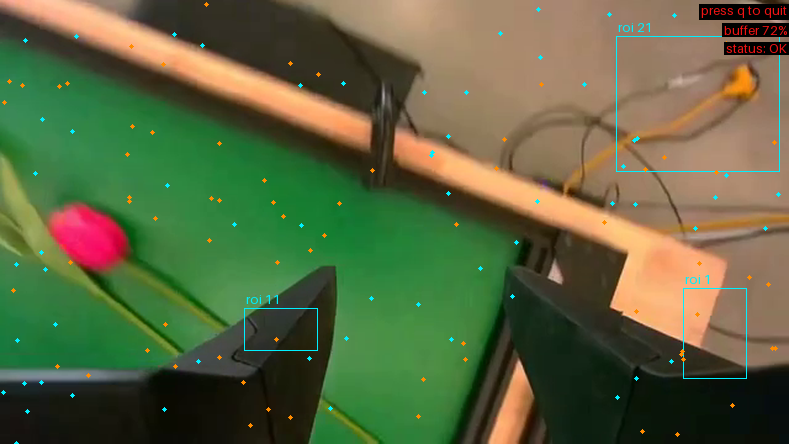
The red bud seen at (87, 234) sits 27.5 cm from the gripper's fingertips.
